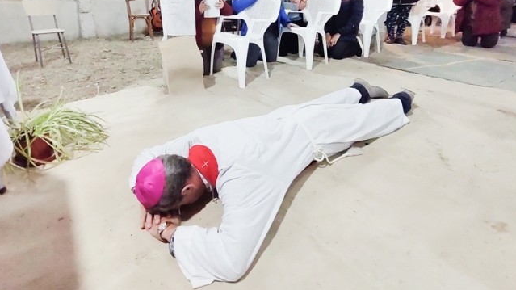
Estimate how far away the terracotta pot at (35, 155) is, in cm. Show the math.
Edges: (12, 158), (55, 158)
Actual size ≈ 22.1 cm
Size in pixels = 55 - 12 = 43 px
Focal length ≈ 320 px
Distance from the camera = focal length * actual size / size in pixels = 320 * 22.1 / 43 = 164.5 cm
